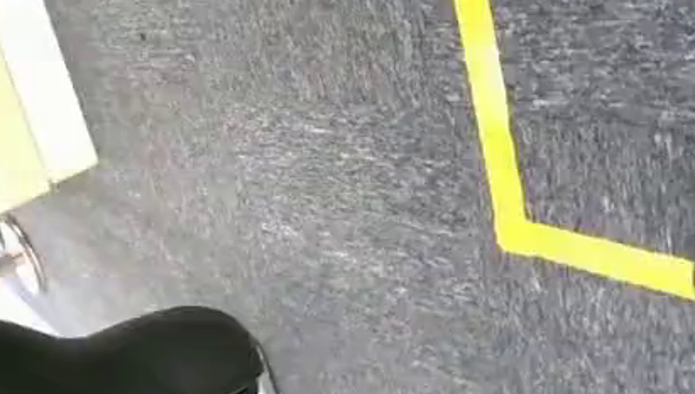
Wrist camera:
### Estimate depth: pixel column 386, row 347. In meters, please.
Close to 1.074m.

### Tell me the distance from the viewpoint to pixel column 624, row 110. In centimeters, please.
Approximately 64.6cm.

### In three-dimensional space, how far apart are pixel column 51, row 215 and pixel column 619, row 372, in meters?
Looks like 1.407m.

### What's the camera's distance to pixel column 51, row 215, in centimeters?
Its depth is about 176.8cm.

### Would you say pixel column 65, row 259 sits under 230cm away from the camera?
yes

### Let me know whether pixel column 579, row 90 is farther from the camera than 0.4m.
yes

